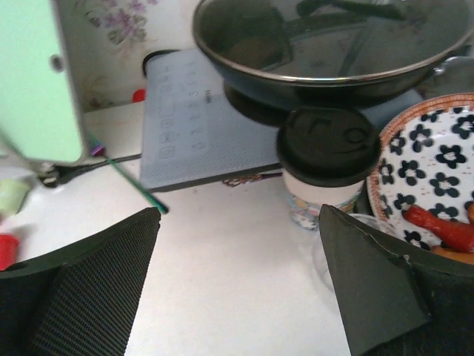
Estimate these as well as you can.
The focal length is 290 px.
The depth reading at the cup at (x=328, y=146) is 23.2 centimetres.
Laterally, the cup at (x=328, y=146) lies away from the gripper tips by 7.7 centimetres right.
